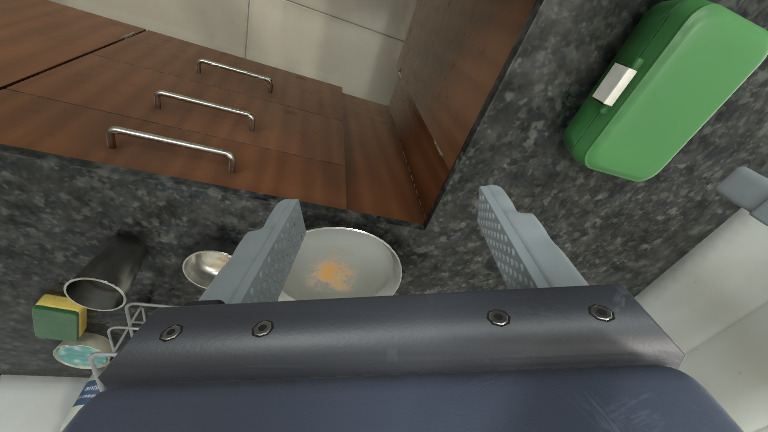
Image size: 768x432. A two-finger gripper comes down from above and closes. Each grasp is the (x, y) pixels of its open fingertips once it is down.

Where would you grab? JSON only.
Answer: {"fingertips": [[71, 265], [139, 290]]}

